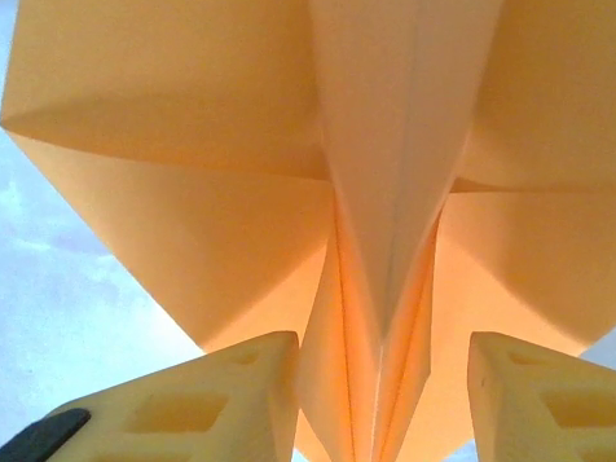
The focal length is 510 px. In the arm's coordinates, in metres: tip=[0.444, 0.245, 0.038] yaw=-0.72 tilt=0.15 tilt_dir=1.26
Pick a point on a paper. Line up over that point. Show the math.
Paper: at (388, 104)
Spot straight below the gripper: (385, 357)
Gap right in the image ≈ 0.000 m
Gap up in the image ≈ 0.048 m
Image right, in the arm's axes = (cos(yaw), sin(yaw)) = (cos(-0.72), sin(-0.72)) = (0.752, -0.659)
Image up, in the arm's axes = (-sin(yaw), cos(yaw)) = (0.659, 0.752)
Move = gap right · image right + gap up · image up = 0.000 · (0.752, -0.659) + 0.048 · (0.659, 0.752) = (0.032, 0.036) m
New position = tip + move = (0.444, 0.245) + (0.032, 0.036) = (0.476, 0.281) m
Distance to move = √(0.032² + 0.036²) = 0.048 m
Lined up already (within 0.02 m)? 0.048 ≥ 0.02, so no
